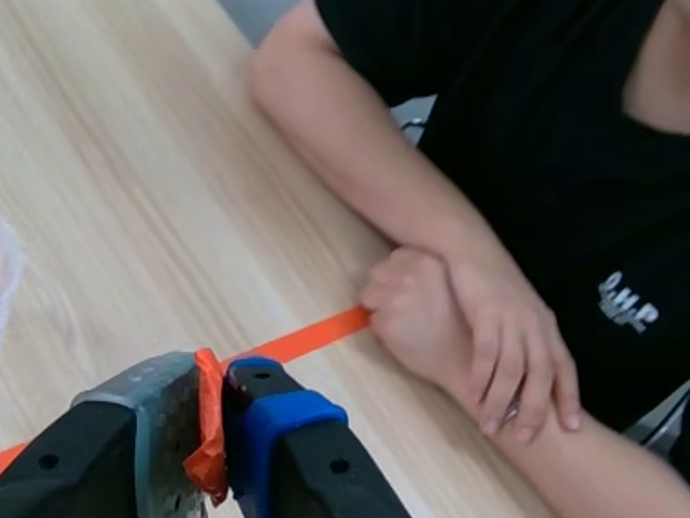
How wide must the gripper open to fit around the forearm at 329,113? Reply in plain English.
A gripper closing on the forearm at 329,113 needs an opening of about 2.9 inches.
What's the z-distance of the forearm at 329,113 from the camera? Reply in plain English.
The depth at the forearm at 329,113 is 23.5 inches.
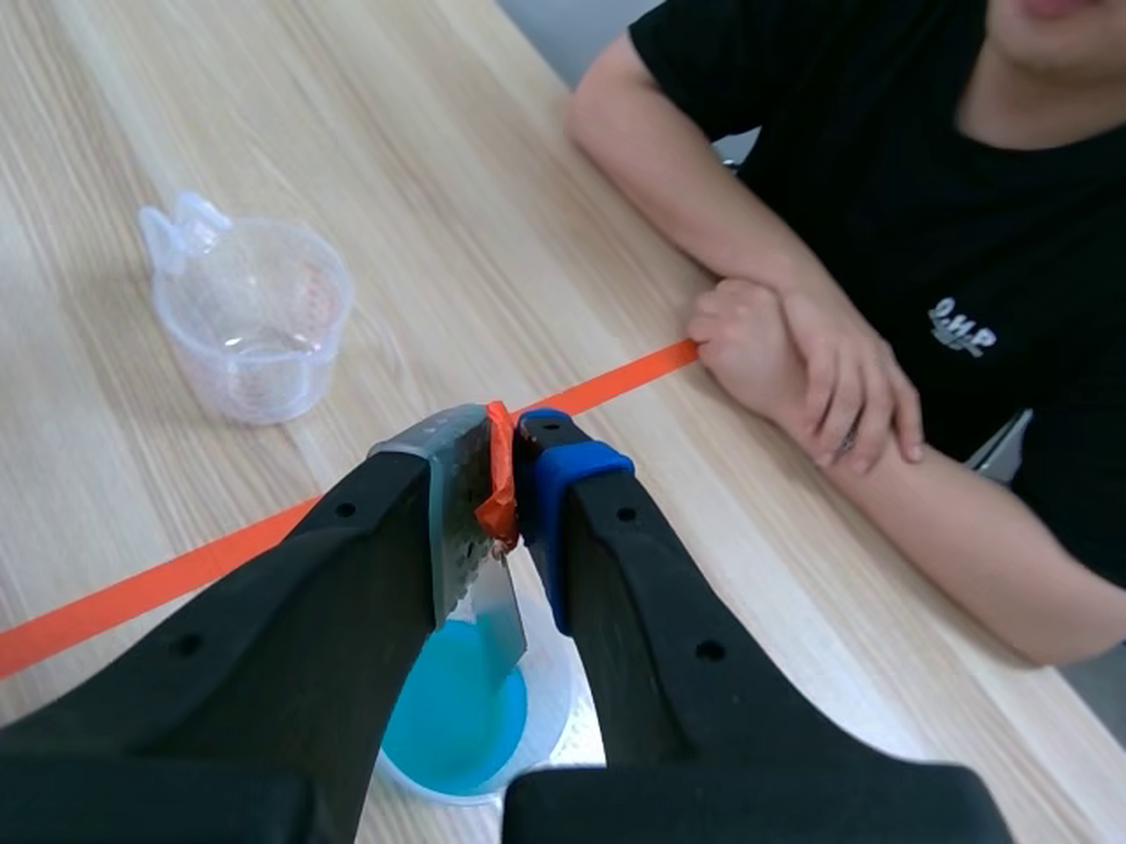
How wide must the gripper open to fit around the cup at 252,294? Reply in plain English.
A gripper closing on the cup at 252,294 needs an opening of about 3.6 inches.
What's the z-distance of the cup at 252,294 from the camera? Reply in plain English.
The depth at the cup at 252,294 is 16.0 inches.
